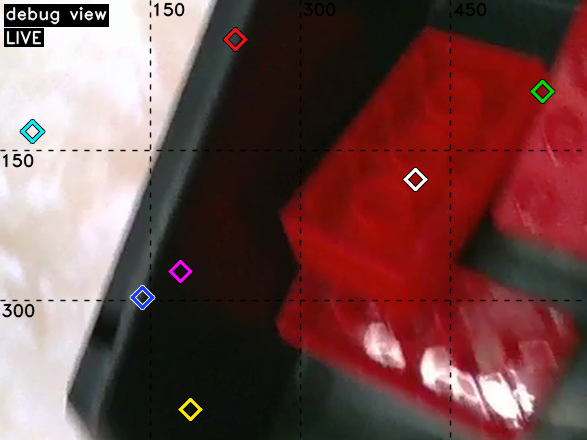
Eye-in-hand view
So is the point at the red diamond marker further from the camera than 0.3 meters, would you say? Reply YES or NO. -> NO
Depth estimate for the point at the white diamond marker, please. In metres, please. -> Maybe 0.154 meters.
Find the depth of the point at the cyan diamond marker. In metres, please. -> About 0.256 meters from the camera.
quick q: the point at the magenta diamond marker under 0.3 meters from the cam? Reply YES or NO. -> YES
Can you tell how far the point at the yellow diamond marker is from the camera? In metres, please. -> The depth is 0.153 meters.
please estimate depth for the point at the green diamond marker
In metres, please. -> The depth is 0.157 meters.
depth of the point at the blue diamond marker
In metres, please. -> Depth: 0.130 meters.
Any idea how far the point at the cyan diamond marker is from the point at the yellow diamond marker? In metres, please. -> They're about 0.150 meters apart.
